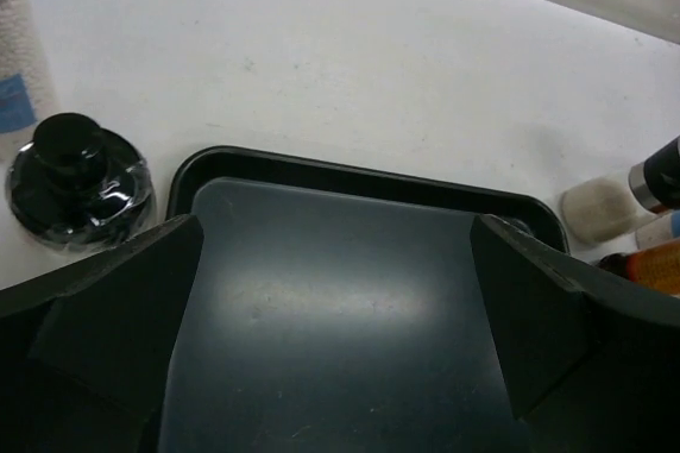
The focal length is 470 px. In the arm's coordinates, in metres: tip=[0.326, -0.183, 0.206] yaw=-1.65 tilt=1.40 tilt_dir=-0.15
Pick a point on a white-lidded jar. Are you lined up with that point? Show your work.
White-lidded jar: at (16, 89)
Going straight down, the gripper lands at: (227, 329)
Offset right in the image ≈ -0.137 m
Offset up in the image ≈ 0.099 m
Image right, in the arm's axes = (cos(yaw), sin(yaw)) = (cos(-1.65), sin(-1.65)) = (-0.079, -0.997)
Image up, in the arm's axes = (-sin(yaw), cos(yaw)) = (0.997, -0.079)
Move = offset right × image right + offset up × image up = -0.137 × (-0.079, -0.997) + 0.099 × (0.997, -0.079) = (0.110, 0.129) m
Target = tip + move = (0.326, -0.183) + (0.110, 0.129) = (0.436, -0.054) m
Length of the move = √(0.110² + 0.129²) = 0.170 m
Lined up (within 0.02 m)? 0.170 ≥ 0.02, so no
